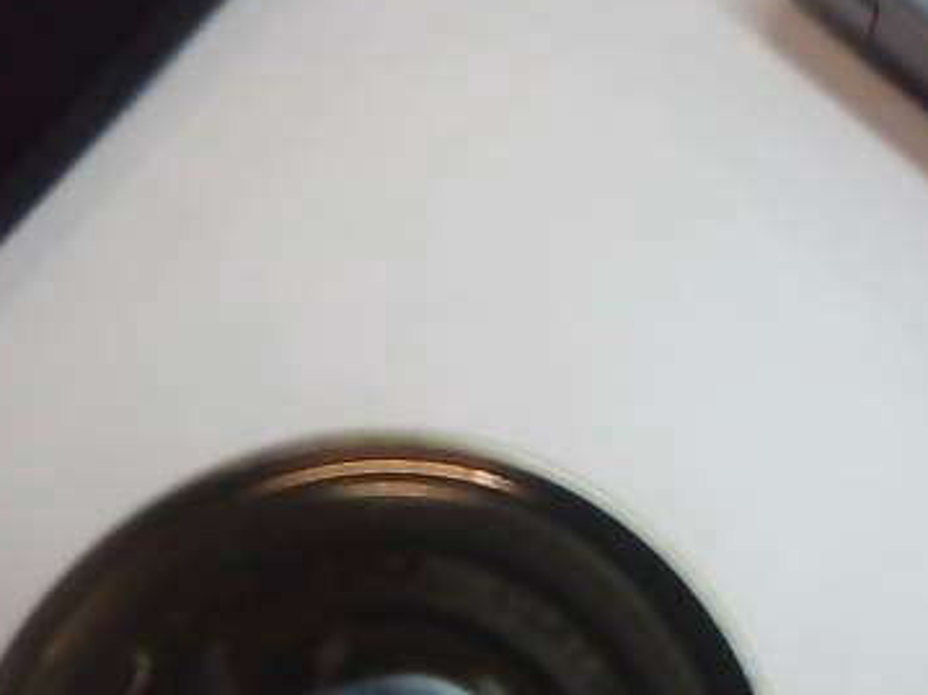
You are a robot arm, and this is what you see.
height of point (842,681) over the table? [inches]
0.0
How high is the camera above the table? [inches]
8.0
